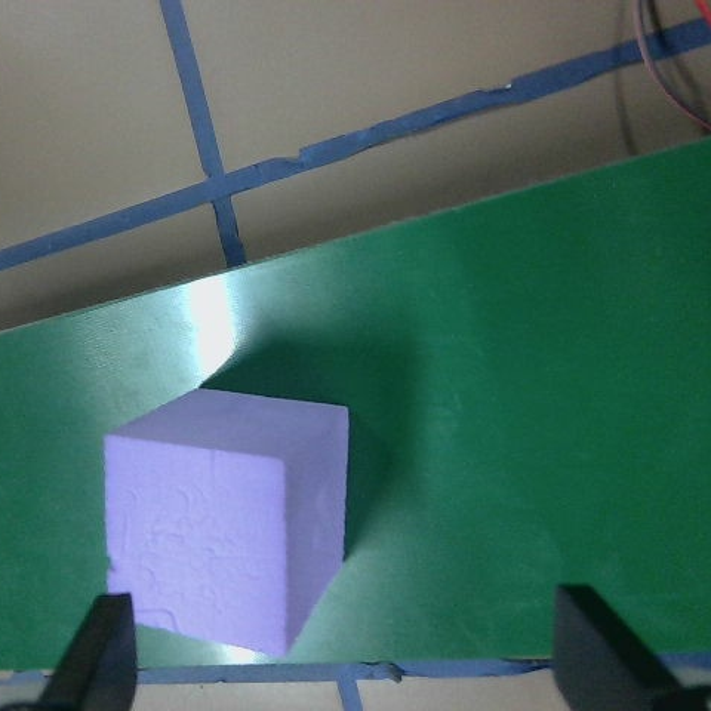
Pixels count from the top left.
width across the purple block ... 7.8 centimetres.
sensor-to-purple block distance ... 19.3 centimetres.
